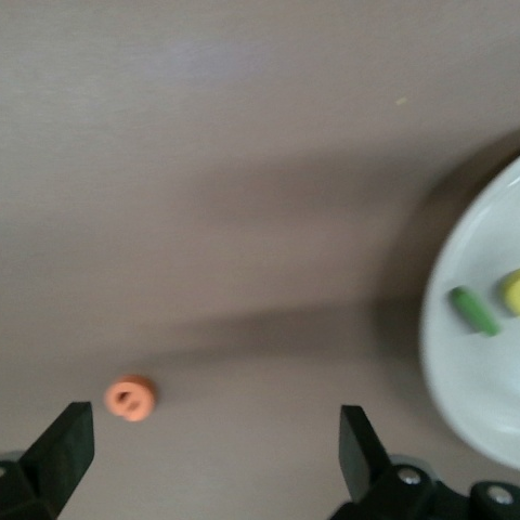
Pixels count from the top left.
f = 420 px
what's the side-to-side gap from the fingers to the beige plate located at [506, 367]
Answer in inches. Round it.
Answer: 6 right
Depth of the beige plate located at [506, 367] from the viewer? Answer in inches. Round it. Leave out the unit.
Answer: 9
